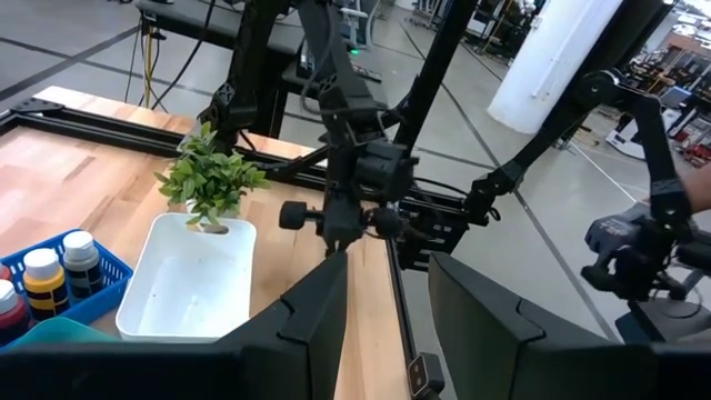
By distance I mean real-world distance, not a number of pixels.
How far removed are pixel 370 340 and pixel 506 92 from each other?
4.403m

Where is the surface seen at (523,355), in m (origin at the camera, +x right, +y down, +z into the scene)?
(0.027, 0.025, 0.058)

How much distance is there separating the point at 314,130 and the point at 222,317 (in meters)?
2.499

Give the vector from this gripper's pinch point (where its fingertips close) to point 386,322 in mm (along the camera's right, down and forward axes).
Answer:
(34, 171, 465)

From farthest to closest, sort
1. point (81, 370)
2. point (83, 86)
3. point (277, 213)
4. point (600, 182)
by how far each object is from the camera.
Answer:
point (600, 182), point (83, 86), point (277, 213), point (81, 370)

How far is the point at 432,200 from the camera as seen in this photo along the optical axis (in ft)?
2.909

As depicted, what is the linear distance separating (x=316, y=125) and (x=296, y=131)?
0.866 feet

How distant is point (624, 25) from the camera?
3501mm

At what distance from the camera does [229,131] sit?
0.649 m

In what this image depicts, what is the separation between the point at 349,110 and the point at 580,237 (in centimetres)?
303.1

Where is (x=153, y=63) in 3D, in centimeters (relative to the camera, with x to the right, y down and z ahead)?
(-73.7, -50.4, 128.2)

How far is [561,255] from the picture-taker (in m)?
2.589

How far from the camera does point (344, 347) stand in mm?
518

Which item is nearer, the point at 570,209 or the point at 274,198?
the point at 274,198

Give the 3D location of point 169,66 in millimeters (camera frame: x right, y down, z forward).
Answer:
(-1627, -1185, 3064)

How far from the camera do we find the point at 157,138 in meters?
0.755

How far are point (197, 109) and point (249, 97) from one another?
7.544 ft

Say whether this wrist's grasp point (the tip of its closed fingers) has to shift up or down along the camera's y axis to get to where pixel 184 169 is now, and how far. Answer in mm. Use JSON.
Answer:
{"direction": "up", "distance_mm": 69}

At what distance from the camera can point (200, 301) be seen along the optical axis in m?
0.495

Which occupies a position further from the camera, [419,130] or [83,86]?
[83,86]

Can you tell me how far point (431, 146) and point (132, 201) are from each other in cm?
296.0

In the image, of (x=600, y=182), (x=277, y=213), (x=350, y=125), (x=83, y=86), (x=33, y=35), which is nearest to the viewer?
(x=350, y=125)

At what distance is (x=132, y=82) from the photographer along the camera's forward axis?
2.655 meters

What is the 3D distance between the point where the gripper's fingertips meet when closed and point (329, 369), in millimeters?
41

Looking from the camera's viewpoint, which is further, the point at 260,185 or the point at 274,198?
the point at 274,198

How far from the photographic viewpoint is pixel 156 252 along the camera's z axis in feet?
1.630

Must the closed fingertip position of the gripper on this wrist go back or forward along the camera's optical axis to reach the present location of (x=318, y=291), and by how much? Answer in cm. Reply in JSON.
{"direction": "back", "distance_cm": 3.2}
